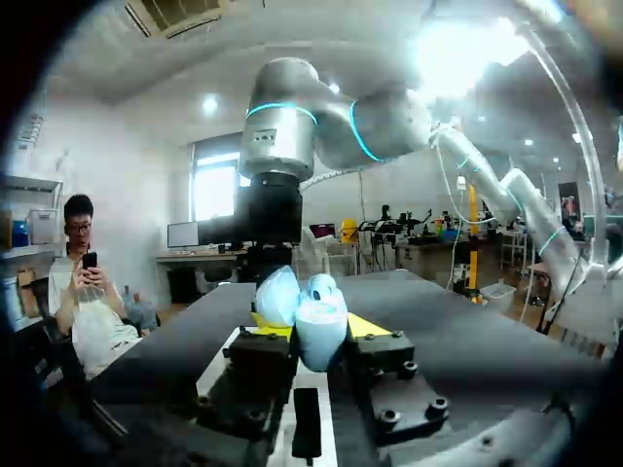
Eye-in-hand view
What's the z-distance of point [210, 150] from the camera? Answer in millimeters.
Maybe 2656 mm.
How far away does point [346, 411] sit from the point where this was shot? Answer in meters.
The camera is 0.14 m from point [346, 411].
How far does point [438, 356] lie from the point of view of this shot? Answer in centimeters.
About 20 cm from the camera.
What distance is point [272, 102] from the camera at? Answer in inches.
I'd estimate 8 in.
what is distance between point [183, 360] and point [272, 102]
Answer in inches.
Approximately 15 in.
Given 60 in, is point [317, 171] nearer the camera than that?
No.
